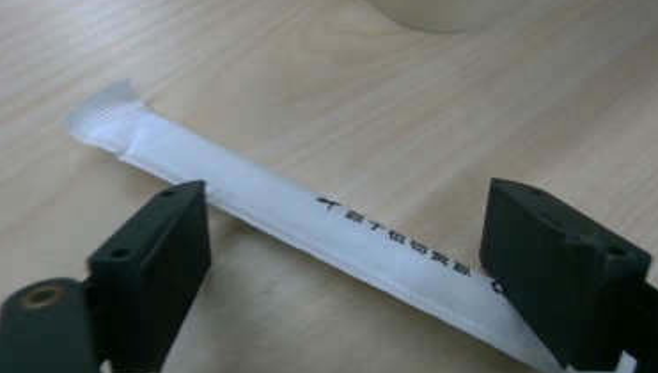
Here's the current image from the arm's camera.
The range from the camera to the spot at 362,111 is 12.7 centimetres.
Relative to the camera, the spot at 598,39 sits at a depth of 13.9 centimetres.
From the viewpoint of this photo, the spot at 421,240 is 11.0 centimetres away.
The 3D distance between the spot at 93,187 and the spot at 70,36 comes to 6.6 centimetres.
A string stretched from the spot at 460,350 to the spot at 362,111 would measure 7.5 centimetres.
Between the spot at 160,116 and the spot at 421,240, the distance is 9.1 centimetres.
